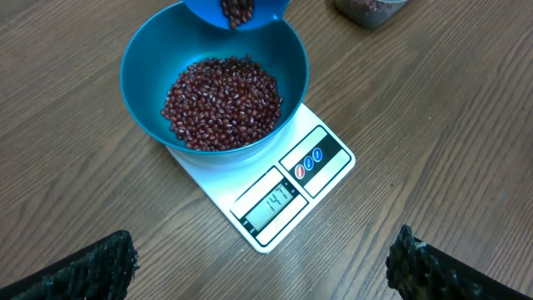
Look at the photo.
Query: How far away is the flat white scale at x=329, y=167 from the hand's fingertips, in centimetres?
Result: 22 centimetres
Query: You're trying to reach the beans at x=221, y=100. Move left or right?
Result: left
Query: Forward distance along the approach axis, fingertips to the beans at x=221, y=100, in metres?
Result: 0.20 metres
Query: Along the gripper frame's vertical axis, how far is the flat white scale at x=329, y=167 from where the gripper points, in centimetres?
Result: down 8 centimetres
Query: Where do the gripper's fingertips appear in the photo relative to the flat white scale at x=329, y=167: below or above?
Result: below
